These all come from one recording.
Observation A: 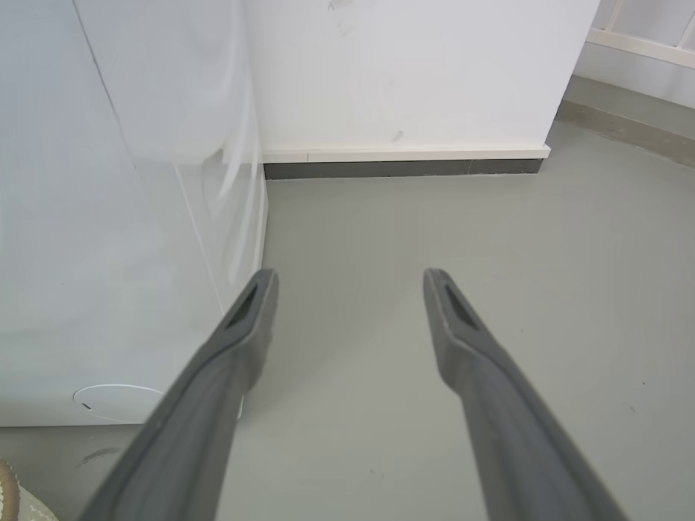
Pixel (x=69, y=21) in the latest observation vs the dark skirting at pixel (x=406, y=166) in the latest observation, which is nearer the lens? pixel (x=69, y=21) in the latest observation
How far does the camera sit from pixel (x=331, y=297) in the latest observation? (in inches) approximately 24.9 in
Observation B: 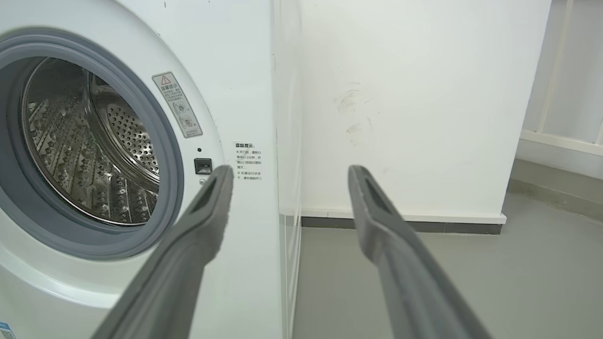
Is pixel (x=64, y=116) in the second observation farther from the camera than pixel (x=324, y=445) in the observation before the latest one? yep
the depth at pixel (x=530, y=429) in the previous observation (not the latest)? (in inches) approximately 2.6 in
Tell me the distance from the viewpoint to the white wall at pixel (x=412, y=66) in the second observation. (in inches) approximately 33.4 in
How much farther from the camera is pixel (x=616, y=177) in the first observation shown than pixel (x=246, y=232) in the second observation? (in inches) 21.6 in
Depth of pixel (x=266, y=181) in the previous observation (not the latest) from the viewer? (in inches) approximately 35.0 in
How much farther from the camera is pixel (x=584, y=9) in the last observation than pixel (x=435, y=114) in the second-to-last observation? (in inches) 11.3 in
